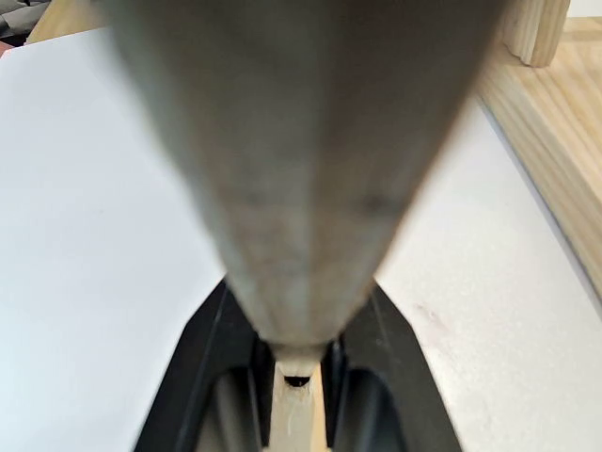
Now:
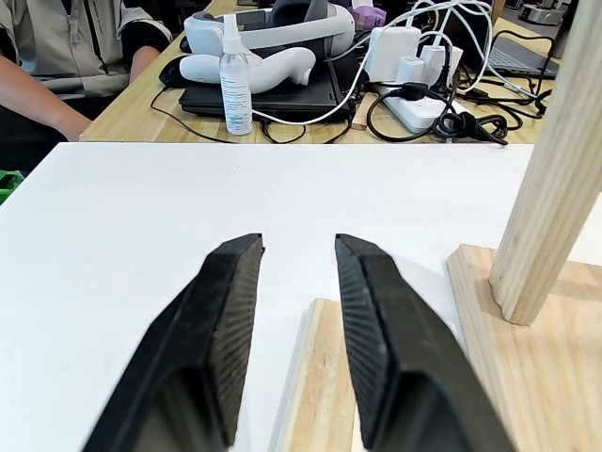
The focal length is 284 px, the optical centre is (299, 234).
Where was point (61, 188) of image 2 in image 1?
out of view
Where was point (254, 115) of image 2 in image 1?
out of view
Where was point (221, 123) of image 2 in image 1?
out of view
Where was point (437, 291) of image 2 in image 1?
hidden
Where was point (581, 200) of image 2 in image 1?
out of view
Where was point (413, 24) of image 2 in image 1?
out of view
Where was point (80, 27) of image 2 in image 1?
out of view
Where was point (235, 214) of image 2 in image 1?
hidden
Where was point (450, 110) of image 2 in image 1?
out of view
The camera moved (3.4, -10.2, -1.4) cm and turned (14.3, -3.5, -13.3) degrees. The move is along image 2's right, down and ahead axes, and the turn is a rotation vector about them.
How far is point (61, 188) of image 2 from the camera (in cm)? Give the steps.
Match in image 1: out of view, so can't triangulate
Estimated depth: about 30.3 cm
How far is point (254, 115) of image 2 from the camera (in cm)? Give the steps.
Match in image 1: out of view, so can't triangulate
Estimated depth: about 41.5 cm
